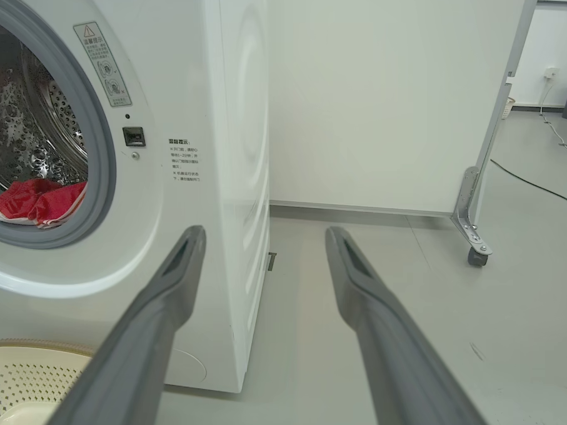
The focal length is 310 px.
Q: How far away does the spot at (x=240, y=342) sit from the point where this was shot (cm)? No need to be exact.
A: 48 centimeters
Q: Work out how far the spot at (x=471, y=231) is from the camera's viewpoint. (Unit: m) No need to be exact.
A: 0.94 meters
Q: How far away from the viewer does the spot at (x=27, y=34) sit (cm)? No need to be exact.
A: 25 centimeters
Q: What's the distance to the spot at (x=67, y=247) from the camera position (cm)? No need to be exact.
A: 39 centimeters
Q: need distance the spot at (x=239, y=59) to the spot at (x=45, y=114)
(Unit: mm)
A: 594 millimeters
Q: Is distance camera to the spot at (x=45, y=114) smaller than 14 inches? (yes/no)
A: no
